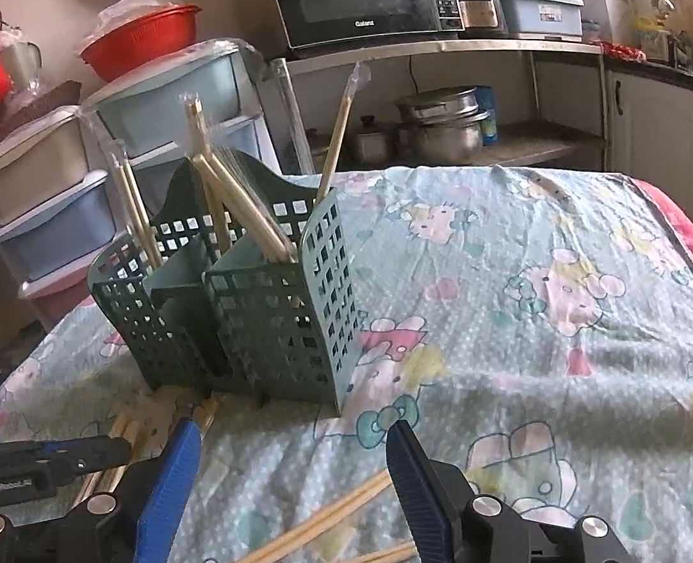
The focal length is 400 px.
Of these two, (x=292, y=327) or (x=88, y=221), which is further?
(x=88, y=221)

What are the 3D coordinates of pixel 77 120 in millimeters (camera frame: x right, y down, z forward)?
(-541, -363, 635)

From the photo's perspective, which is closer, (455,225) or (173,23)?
(455,225)

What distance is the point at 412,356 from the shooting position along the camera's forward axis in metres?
0.27

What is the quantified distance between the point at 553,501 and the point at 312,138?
108.8 centimetres

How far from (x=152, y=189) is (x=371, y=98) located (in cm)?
74.9

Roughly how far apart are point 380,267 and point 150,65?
620 millimetres

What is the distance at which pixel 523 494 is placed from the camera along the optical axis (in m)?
0.17

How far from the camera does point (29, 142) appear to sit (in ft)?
1.87

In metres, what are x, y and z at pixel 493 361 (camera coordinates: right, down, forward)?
(0.099, 0.050, 0.245)

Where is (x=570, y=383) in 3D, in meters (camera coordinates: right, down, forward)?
(0.138, 0.056, 0.204)

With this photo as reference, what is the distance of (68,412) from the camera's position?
274 mm

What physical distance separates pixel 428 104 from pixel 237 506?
3.103ft

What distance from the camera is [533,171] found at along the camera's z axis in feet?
1.69

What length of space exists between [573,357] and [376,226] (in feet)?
0.89

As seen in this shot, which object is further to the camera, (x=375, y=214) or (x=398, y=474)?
(x=375, y=214)

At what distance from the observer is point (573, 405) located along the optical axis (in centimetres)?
19.2

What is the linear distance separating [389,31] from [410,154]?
0.36m

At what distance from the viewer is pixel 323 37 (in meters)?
0.72

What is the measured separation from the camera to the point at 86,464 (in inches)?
6.69

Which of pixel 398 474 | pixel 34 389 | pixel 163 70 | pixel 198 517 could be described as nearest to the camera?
pixel 398 474

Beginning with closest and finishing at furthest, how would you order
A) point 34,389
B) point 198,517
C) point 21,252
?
point 198,517 → point 34,389 → point 21,252

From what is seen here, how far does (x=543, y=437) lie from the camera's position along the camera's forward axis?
18.8 centimetres
